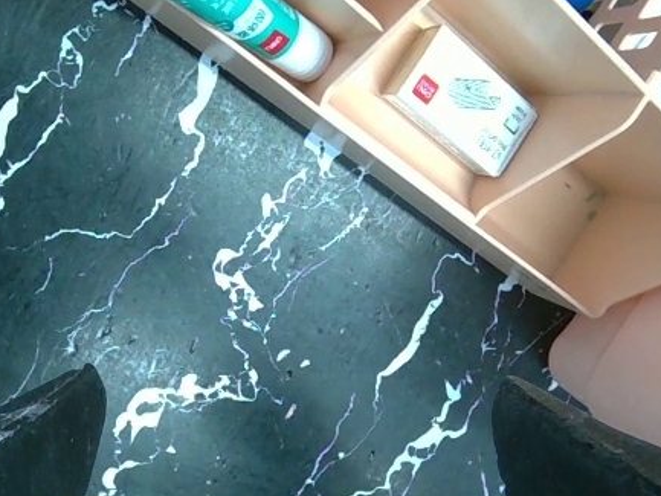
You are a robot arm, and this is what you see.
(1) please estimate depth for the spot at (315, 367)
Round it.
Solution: Approximately 0.30 meters
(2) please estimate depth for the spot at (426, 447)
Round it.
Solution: Approximately 0.33 meters
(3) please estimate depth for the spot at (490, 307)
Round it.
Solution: Approximately 0.33 meters
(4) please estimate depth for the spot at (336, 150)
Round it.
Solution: Approximately 0.29 meters
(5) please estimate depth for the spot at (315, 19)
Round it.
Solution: Approximately 0.23 meters
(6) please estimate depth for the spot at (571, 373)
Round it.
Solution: Approximately 0.32 meters
